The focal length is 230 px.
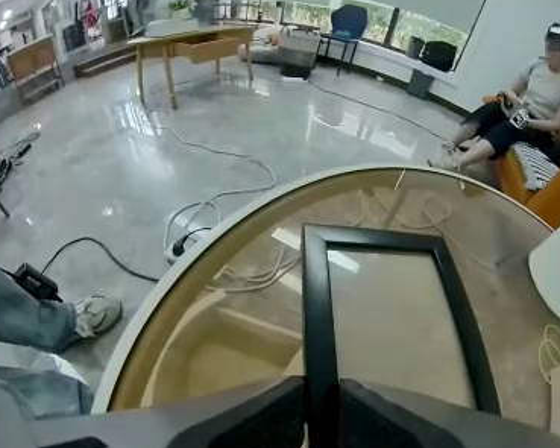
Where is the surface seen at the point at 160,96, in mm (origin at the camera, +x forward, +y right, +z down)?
(1699, -953, -1010)

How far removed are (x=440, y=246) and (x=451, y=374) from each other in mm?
85

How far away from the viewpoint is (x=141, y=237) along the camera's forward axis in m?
0.745

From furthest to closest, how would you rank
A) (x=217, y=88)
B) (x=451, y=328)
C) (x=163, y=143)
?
(x=217, y=88) > (x=163, y=143) > (x=451, y=328)

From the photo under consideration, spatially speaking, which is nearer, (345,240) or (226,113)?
(345,240)

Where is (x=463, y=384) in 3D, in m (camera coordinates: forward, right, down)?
(0.086, 0.105, 0.092)

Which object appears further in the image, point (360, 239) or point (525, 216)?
point (525, 216)

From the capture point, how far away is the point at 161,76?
84.95 inches

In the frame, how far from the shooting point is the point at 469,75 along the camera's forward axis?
1.899m

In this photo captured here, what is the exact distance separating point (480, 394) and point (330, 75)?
2.911 m

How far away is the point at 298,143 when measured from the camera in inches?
46.47

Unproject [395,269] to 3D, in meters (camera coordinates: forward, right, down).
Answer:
(0.130, 0.072, 0.027)

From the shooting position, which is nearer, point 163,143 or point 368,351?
point 368,351

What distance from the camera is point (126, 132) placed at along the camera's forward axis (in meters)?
1.279

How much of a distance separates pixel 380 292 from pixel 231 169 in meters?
0.957

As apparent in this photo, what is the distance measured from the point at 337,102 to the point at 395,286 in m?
1.892

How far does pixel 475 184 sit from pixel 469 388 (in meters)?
0.222

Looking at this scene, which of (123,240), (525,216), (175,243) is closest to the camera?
(525,216)

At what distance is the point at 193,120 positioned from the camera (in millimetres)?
1351

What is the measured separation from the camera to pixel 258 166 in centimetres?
102.1

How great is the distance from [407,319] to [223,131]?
1.320 metres

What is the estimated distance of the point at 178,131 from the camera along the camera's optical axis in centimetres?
125.7

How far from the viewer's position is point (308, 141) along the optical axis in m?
1.202
